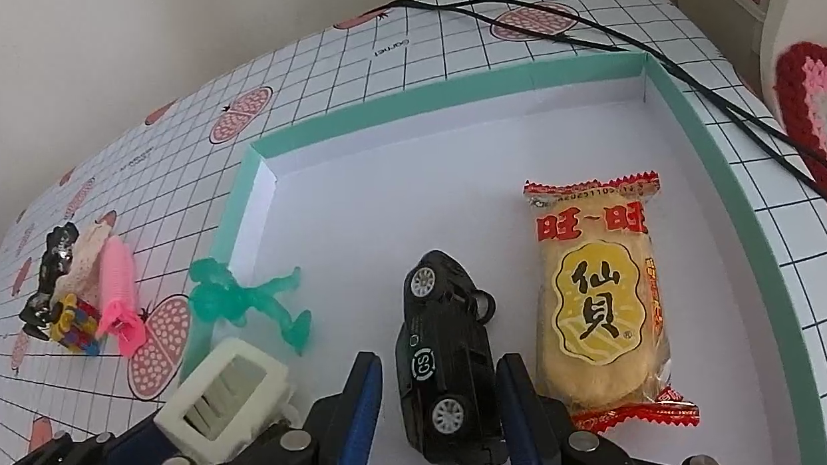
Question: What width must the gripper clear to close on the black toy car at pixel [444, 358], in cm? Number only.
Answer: 2.9

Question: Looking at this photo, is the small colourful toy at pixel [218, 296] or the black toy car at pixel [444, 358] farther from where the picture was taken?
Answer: small colourful toy

